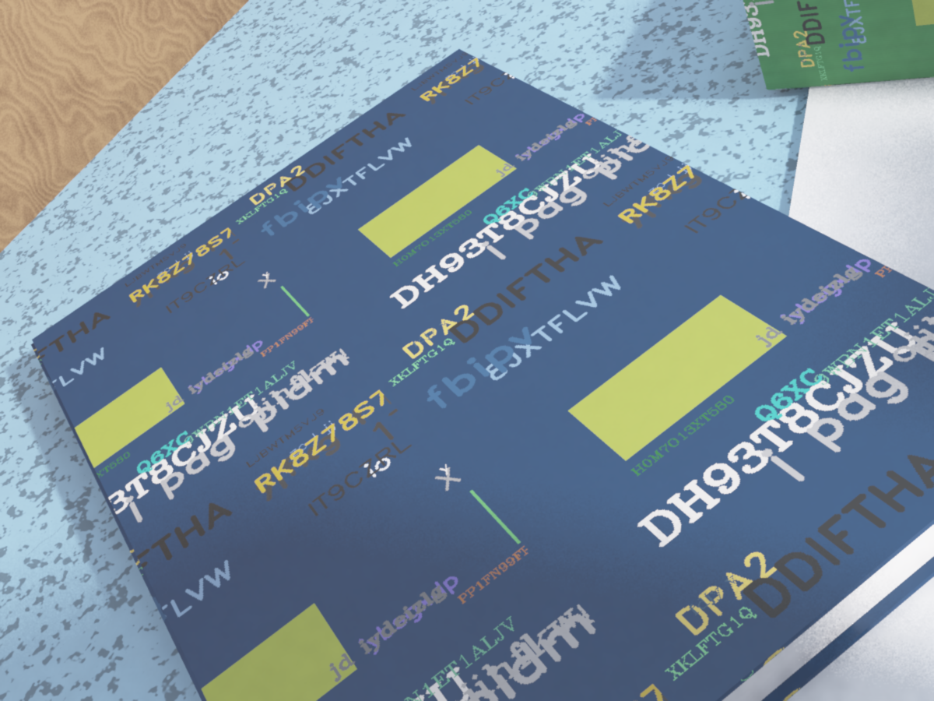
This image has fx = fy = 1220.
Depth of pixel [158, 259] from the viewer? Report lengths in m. Around 0.315 m
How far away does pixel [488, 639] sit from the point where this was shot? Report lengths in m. Around 0.189 m
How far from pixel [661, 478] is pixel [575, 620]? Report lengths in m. Around 0.028 m
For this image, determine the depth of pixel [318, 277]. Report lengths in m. Around 0.280 m
